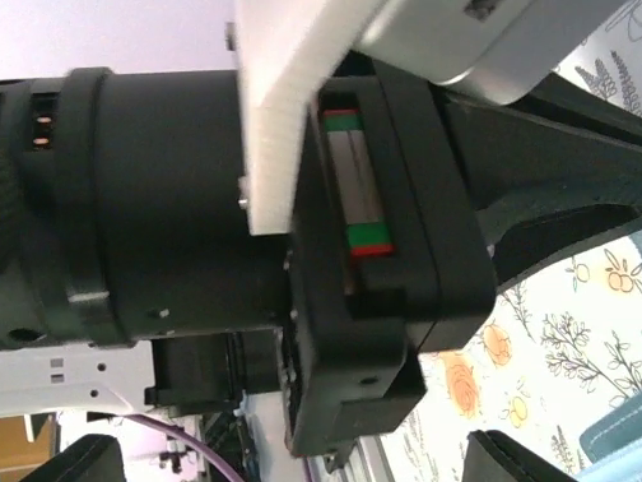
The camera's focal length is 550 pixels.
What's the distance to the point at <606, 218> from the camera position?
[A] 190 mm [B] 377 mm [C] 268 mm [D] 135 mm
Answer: D
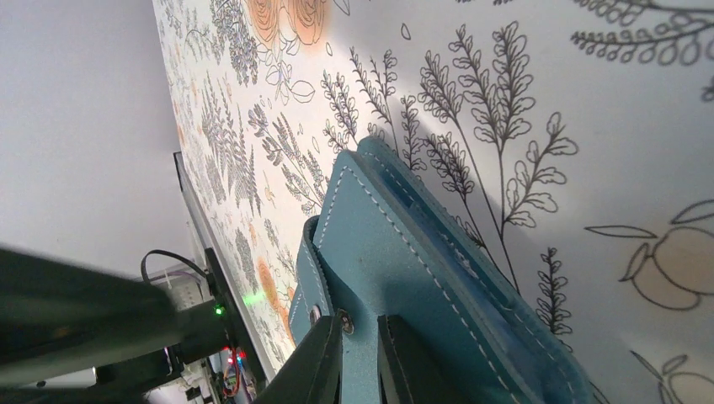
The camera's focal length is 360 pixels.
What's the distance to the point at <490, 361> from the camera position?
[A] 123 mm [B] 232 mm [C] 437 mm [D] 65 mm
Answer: D
